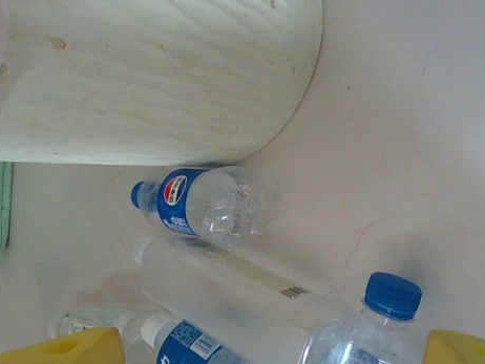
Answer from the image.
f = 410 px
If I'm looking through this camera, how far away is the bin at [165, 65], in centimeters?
I'd say 22.1 cm.

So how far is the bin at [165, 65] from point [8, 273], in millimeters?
About 582 mm apart.

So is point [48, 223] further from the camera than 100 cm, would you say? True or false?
false

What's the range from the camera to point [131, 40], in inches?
7.8 in, roughly.

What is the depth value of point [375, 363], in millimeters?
That's 242 mm.

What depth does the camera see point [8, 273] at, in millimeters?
Roughly 659 mm.

